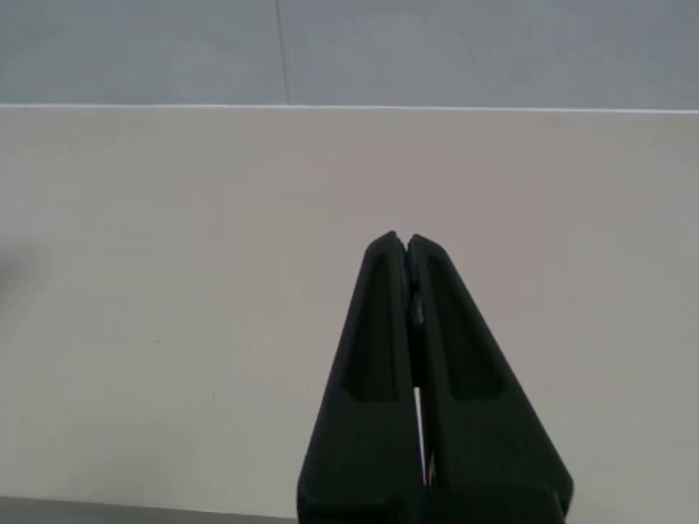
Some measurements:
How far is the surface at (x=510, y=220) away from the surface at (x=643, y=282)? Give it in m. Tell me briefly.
Roughly 0.130m.
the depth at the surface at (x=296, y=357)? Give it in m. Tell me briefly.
The surface at (x=296, y=357) sits about 0.359m away.
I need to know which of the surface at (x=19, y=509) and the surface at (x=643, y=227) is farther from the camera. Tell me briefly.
The surface at (x=643, y=227) is further.
